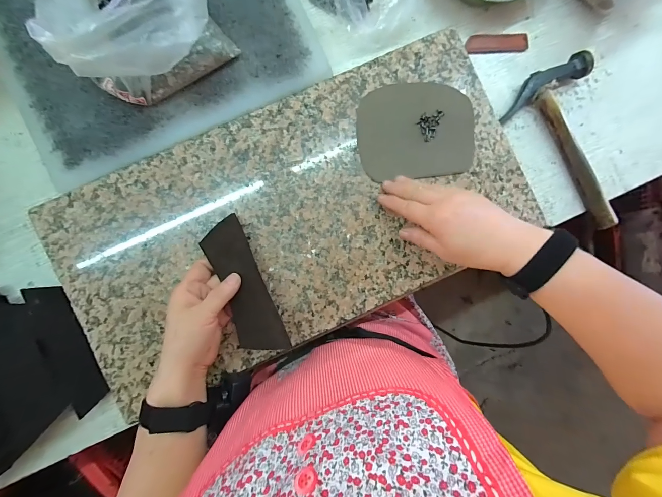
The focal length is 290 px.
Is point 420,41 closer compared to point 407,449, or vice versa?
point 407,449

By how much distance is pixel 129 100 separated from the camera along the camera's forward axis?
0.341 meters

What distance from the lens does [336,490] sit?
179 mm

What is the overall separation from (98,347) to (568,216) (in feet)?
2.146

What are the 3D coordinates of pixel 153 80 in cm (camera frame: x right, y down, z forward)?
(-20.6, -19.5, 33.5)

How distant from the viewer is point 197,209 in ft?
1.194

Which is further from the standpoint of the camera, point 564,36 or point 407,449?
point 564,36

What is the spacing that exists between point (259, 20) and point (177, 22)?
128 mm

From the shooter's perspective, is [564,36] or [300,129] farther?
[564,36]

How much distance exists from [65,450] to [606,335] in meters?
0.635

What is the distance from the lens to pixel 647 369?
230 mm

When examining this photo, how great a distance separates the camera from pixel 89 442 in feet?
1.290

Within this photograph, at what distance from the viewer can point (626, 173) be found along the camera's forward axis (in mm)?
422

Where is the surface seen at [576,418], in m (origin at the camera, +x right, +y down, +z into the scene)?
(0.914, 0.634, 1.074)

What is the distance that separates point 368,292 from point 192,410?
9.13 inches

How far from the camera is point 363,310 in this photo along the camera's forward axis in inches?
14.60

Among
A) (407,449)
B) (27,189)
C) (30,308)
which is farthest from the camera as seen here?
(27,189)

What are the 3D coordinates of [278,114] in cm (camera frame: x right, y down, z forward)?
(-6.8, -17.3, 37.2)

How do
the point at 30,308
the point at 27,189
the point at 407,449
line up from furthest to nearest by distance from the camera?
the point at 27,189
the point at 30,308
the point at 407,449

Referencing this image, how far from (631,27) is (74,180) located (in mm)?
812

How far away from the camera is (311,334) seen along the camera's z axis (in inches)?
14.47

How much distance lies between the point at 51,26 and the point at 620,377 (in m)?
0.579

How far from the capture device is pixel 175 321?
11.87 inches
